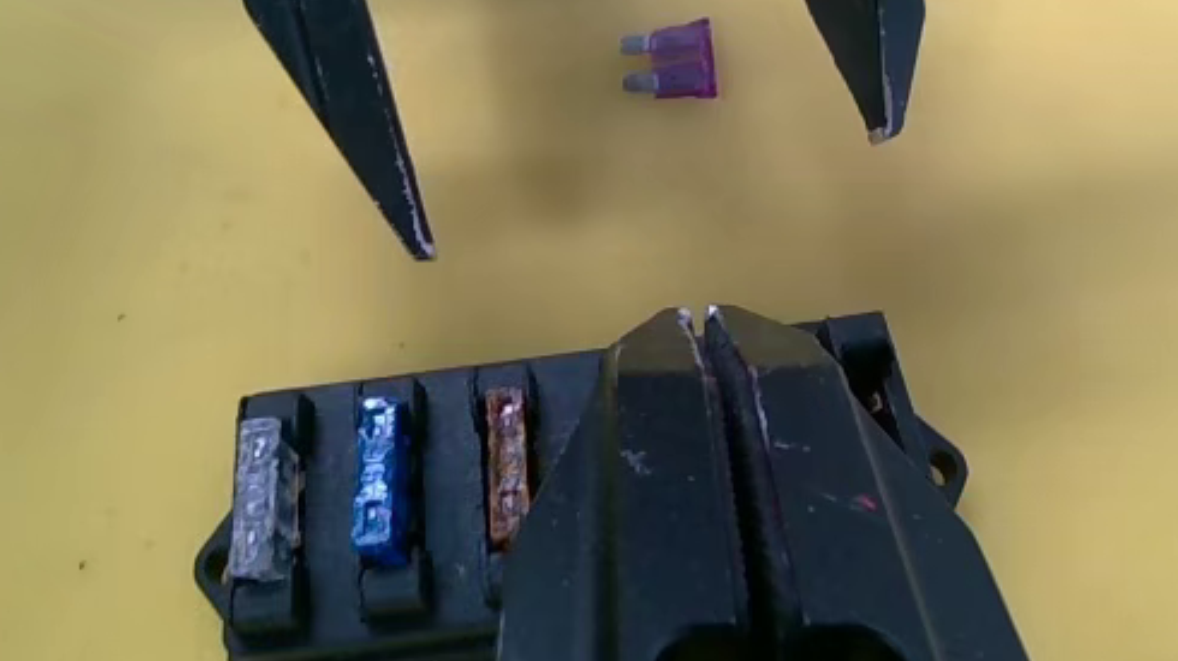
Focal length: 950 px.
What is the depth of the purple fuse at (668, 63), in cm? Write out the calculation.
Actual span ≈ 1.4 cm
Edge pixels: (666, 27), (671, 96)
Span in pixels = √((671 − 666)² + (96 − 27)²) = 69 px
Depth = focal length × actual span / span in pixels = 950 × 1.4 / 69 = 19.3 cm
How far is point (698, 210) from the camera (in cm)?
17.8
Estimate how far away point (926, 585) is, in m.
0.06
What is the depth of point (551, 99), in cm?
19.0
